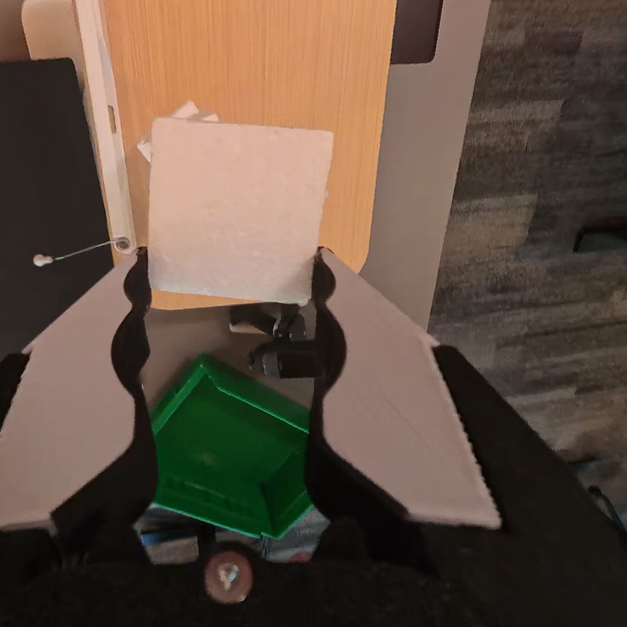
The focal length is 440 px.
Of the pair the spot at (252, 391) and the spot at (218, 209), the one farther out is the spot at (252, 391).
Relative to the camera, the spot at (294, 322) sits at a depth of 0.557 m.
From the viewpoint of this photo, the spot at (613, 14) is 1.508 m away.
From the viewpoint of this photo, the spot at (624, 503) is 3.043 m away.
